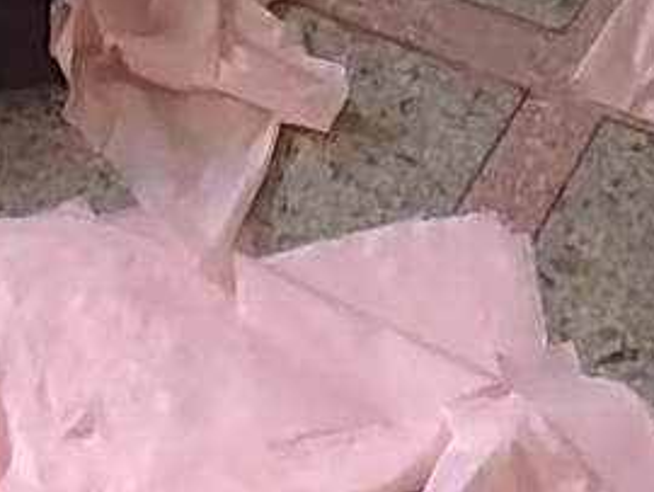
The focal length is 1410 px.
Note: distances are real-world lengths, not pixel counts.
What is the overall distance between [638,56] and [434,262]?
254 millimetres

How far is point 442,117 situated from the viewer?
113.9 centimetres

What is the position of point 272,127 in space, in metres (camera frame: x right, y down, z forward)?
(-0.043, -0.094, 1.123)

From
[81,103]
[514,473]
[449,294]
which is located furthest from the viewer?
[81,103]

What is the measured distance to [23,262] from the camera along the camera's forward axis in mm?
1082

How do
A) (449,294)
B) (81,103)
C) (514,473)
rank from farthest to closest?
(81,103), (449,294), (514,473)

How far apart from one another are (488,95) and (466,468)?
354 mm

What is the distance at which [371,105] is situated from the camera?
114.6 cm

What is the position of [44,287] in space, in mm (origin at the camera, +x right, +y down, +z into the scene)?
(-209, 31, 1066)

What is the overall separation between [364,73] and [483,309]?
0.803 ft

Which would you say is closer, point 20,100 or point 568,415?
point 568,415

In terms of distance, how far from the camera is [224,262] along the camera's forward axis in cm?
106.6

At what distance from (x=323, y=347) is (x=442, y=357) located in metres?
0.086

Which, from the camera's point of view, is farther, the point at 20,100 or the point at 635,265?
the point at 20,100

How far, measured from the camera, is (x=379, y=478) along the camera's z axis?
0.944 meters

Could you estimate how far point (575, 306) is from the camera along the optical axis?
1029mm

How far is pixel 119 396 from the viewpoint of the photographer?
39.55 inches

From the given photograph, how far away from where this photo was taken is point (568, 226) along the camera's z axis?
3.500 feet

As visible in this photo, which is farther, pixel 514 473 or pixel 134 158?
pixel 134 158

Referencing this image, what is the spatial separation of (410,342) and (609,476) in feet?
0.587

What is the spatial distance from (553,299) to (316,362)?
0.182 meters

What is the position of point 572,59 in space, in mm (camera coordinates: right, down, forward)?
(202, -154, 1150)

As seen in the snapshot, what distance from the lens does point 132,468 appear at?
975 mm
